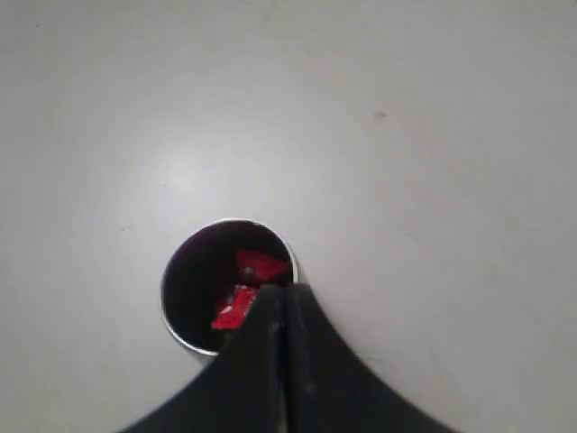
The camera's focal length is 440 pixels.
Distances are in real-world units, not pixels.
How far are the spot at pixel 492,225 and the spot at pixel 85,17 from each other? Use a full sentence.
Between the spot at pixel 492,225 and the spot at pixel 85,17, the distance is 41.5 centimetres.
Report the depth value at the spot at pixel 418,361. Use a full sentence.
The spot at pixel 418,361 lies at roughly 25.2 centimetres from the camera.
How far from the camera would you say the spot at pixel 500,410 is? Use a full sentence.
The depth of the spot at pixel 500,410 is 23.6 centimetres.
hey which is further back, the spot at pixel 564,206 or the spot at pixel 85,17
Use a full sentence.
Of the spot at pixel 564,206 and the spot at pixel 85,17, the one sitting further away is the spot at pixel 85,17.
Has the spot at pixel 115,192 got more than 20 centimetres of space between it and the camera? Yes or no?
Yes.
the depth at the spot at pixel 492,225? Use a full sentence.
In camera coordinates, the spot at pixel 492,225 has a depth of 28.4 centimetres.
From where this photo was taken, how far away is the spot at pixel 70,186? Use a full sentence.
From the lens, the spot at pixel 70,186 is about 34.5 centimetres away.
